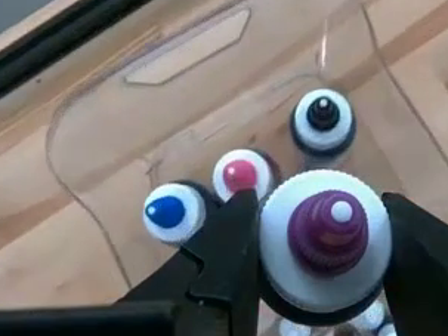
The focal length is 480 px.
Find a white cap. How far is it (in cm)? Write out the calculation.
Location: (286, 253)
Opposite edges: (317, 171), (333, 311)
Apparent size = sqrt((333 - 317)**2 + (311 - 171)**2) = 141 px
Actual size ~ 2.7 cm
Distance from the camera = focal length * actual size / apparent size = 480 * 2.7 / 141 = 9.2 cm
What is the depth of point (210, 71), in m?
0.339
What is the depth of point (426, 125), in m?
0.324
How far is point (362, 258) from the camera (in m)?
0.089
